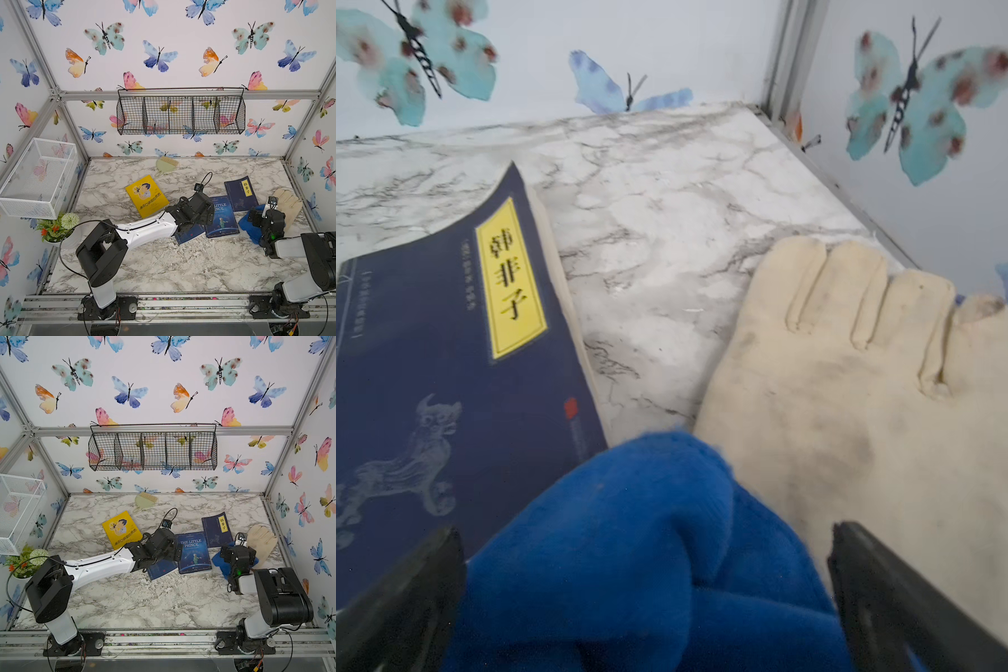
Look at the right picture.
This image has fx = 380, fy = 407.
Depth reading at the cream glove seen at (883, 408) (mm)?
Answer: 178
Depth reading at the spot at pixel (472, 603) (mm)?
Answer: 79
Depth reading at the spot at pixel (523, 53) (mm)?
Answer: 353
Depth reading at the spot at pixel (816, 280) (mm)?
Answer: 231
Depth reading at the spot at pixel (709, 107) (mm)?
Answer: 406
